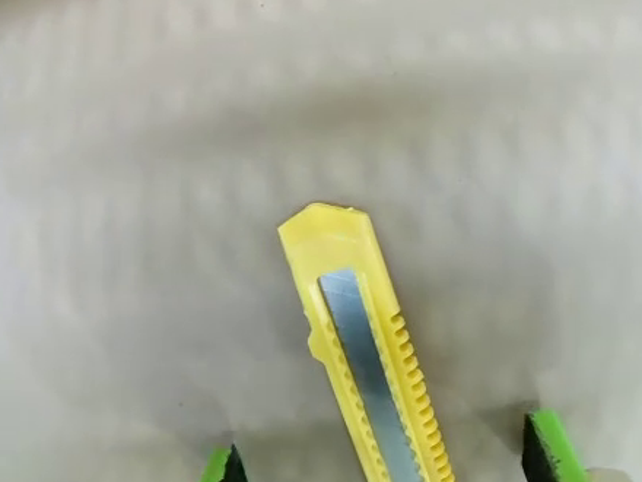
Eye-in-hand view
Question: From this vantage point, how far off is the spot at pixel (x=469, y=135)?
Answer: 126 millimetres

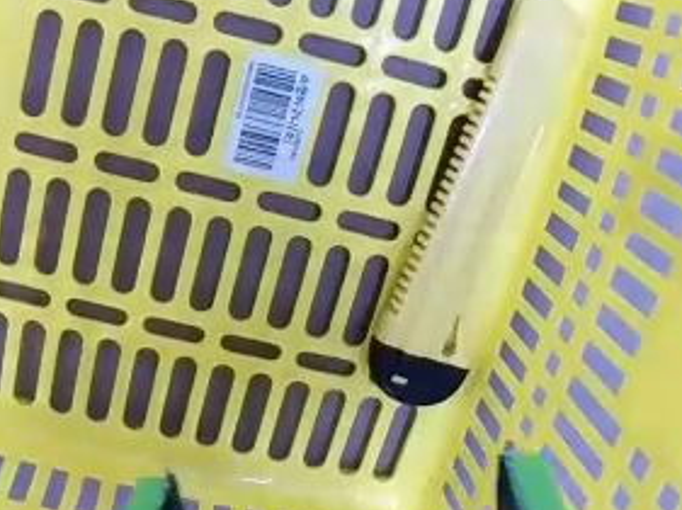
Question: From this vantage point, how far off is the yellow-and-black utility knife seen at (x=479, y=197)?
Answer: 282 millimetres

